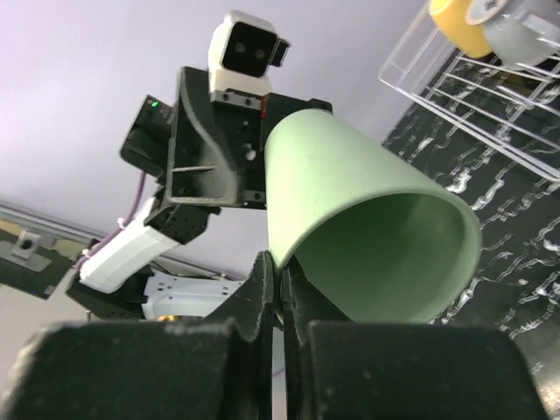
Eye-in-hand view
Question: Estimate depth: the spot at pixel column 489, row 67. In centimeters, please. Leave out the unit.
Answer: 53.1

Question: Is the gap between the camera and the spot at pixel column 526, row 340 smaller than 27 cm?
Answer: no

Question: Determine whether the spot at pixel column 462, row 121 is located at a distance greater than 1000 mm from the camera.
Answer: no

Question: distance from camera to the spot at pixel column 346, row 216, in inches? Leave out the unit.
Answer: 8.0

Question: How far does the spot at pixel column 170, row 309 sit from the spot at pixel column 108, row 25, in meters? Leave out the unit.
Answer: 0.497

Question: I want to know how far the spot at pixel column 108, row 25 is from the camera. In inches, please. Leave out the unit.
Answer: 23.2

